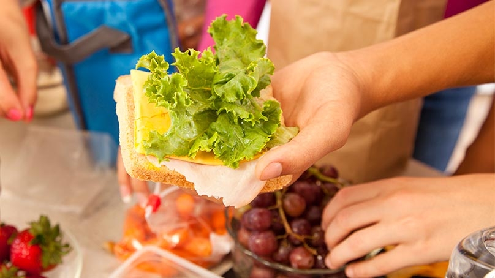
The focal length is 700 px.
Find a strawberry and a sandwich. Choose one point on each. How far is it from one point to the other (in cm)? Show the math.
Strawberry: at (38, 247), depth ≈ 56.8 cm
Sandwich: at (204, 116), depth ≈ 47.8 cm
Offset across the image ≈ 17.5 cm
Depth offset = 56.8 − 47.8 = 9.0 cm
Straight-line distance = √(offset across the image² + depth offset²) = √(17.5² + 9.0²) = 19.7 cm
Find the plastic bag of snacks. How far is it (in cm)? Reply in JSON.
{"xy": [177, 231], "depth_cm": 58.1}
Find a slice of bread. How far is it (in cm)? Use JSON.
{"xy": [141, 161], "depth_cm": 48.6}
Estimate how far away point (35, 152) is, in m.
0.747
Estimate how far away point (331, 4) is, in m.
0.644
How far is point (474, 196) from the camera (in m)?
0.524
